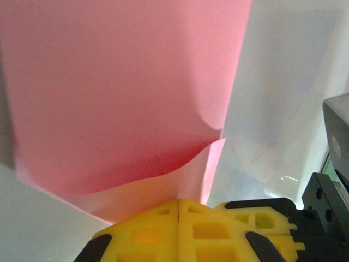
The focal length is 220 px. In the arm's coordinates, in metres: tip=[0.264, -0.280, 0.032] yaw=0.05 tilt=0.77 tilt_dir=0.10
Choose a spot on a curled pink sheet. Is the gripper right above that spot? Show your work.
Curled pink sheet: pixel (120, 92)
Spot straight below the gripper: (161, 197)
Offset right in the picture ≈ -0.013 m
Offset up in the picture ≈ 0.052 m
Picture right, in the arm's axes = (cos(yaw), sin(yaw)) = (cos(0.05), sin(0.05)) = (0.999, 0.050)
Picture up, in the arm's axes = (-sin(yaw), cos(yaw)) = (-0.050, 0.999)
Move = offset right * picture right + offset up * picture up = -0.013 * (0.999, 0.050) + 0.052 * (-0.050, 0.999) = (-0.016, 0.051) m
Goal = tip + move = (0.264, -0.280) + (-0.016, 0.051) = (0.248, -0.229) m
Distance to move = sqrt((-0.016)^2 + 0.051^2) = 0.053 m
Lined up (within 0.02 m)? 0.053 >= 0.02, so no
